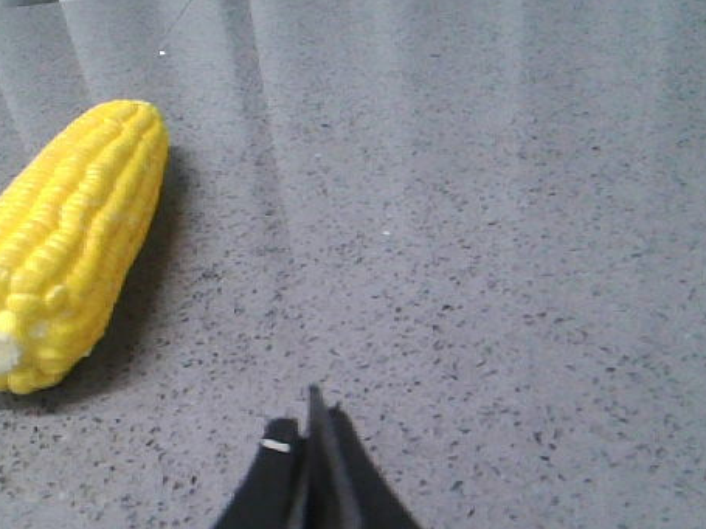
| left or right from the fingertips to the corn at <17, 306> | left |
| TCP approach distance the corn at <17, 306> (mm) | 90 |
